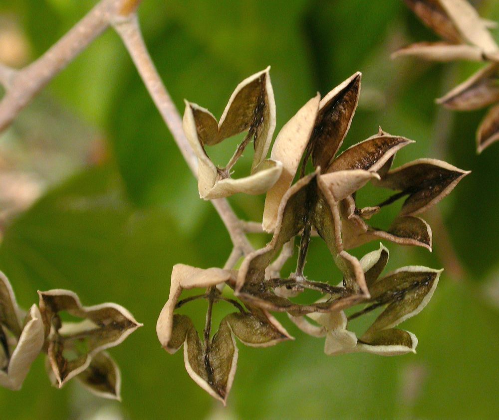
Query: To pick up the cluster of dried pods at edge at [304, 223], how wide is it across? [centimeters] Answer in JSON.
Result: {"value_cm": 5.2}
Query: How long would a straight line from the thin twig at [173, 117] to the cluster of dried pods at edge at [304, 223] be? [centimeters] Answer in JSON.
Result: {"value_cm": 4.1}
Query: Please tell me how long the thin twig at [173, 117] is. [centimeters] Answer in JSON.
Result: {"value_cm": 4.8}
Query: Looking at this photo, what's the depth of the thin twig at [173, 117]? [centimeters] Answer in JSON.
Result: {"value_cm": 16.5}
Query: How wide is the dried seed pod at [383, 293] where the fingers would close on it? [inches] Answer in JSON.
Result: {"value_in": 0.6}
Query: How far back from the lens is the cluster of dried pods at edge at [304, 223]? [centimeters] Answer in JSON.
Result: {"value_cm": 13.5}
